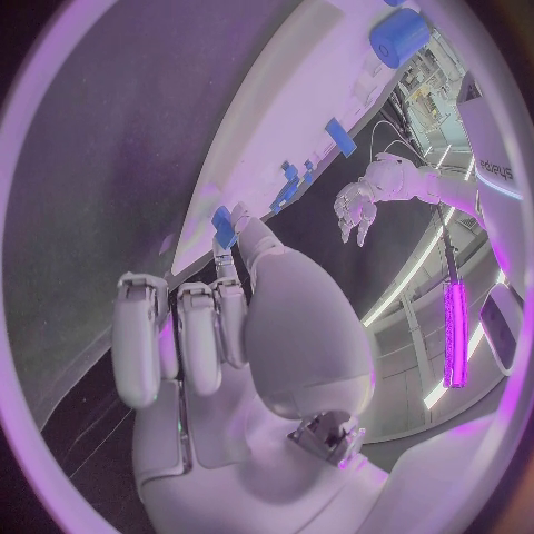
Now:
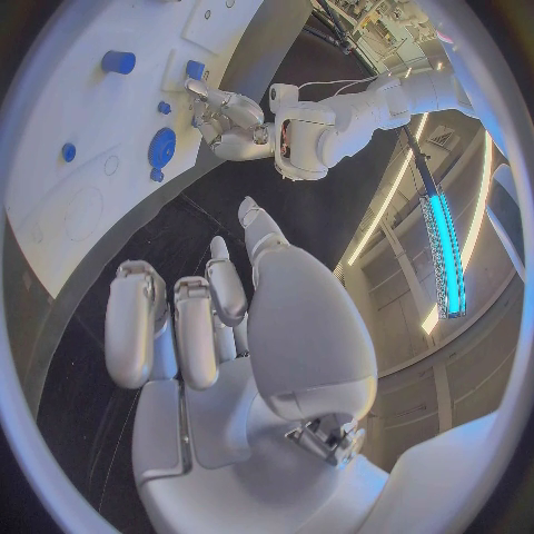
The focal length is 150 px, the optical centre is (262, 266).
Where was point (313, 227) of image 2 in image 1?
[344, 284]
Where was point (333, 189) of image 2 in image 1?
[368, 254]
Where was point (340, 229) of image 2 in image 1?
[367, 292]
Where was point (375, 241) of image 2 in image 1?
[392, 310]
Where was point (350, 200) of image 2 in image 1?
[381, 268]
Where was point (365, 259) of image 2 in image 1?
[380, 325]
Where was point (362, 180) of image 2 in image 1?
[394, 252]
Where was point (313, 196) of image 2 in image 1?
[350, 256]
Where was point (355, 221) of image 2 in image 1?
[381, 288]
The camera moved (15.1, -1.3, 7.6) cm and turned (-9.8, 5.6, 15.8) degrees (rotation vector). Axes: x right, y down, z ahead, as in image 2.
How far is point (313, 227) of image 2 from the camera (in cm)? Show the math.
In image 1: (344, 284)
Lens distortion: too large to triangulate
Estimated depth ≈ 110.8 cm
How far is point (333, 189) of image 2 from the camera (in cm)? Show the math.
In image 1: (368, 254)
Lens distortion: too large to triangulate
Estimated depth ≈ 99.3 cm
